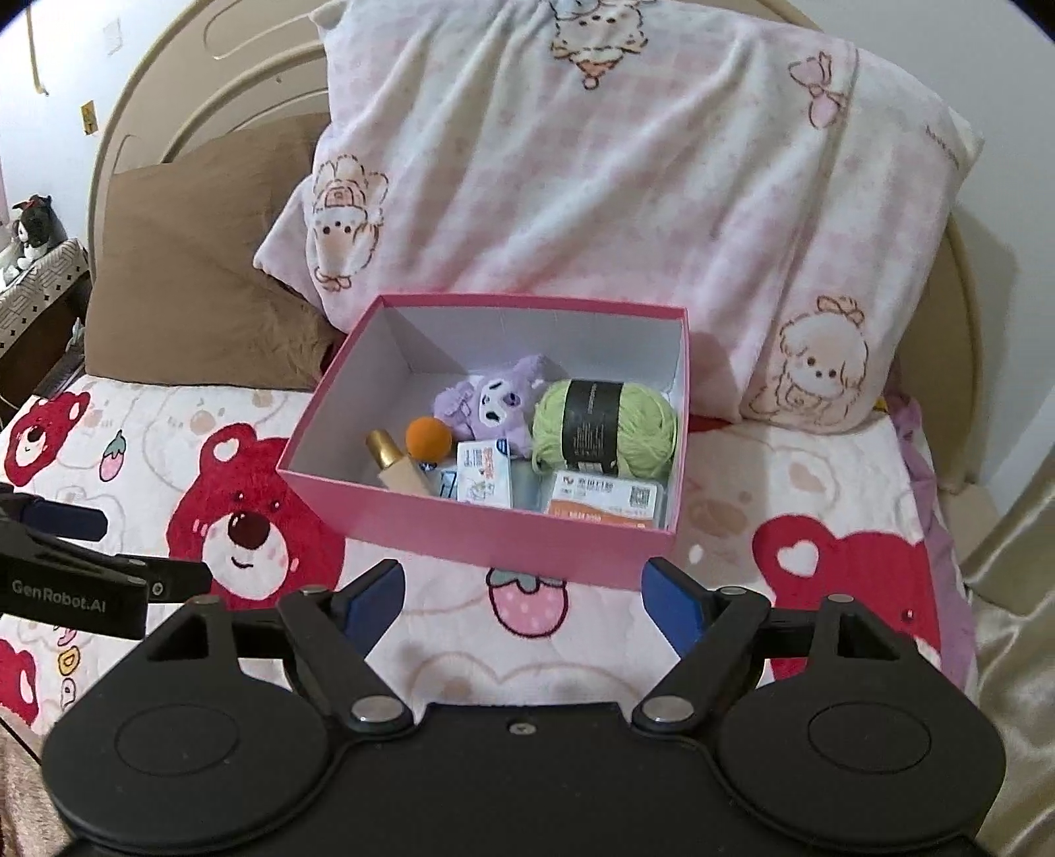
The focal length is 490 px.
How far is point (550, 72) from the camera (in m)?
0.321
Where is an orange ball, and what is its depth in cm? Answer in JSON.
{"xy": [429, 439], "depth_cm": 41.8}
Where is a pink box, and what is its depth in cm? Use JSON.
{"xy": [488, 534], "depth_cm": 33.5}
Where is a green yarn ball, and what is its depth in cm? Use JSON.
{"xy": [604, 426], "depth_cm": 37.3}
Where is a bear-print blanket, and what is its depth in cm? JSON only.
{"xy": [825, 488], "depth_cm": 38.8}
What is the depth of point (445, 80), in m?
0.334
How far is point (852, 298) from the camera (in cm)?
34.4
